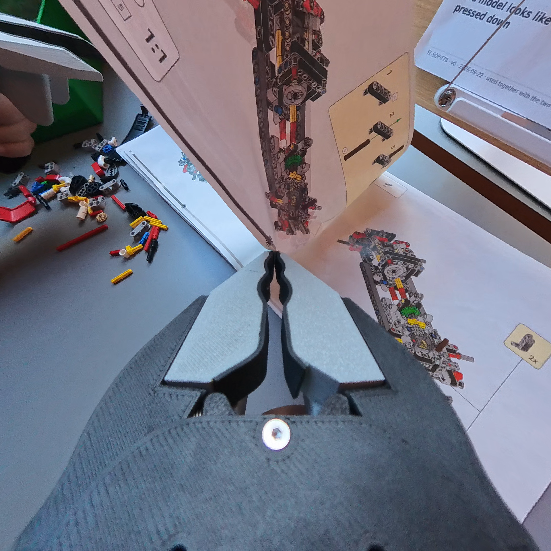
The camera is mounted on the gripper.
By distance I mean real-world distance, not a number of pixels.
**Question:** How far is the point at (x=527, y=54) to the point at (x=170, y=381)? Tell me briefly.
**Answer:** Best guess: 28.2 cm.

**Question:** How far is the point at (x=525, y=303) to the point at (x=145, y=46)? Tell me briefly.
**Answer:** Best guess: 29.1 cm.

**Question:** How far is the point at (x=512, y=409) to the point at (x=417, y=24)? Tell me briefly.
**Answer:** Best guess: 31.1 cm.

**Question:** Which is nearer to us in this shot, the point at (x=115, y=185) or the point at (x=417, y=24)? Answer in a sentence.
**Answer:** The point at (x=417, y=24) is nearer the lens.

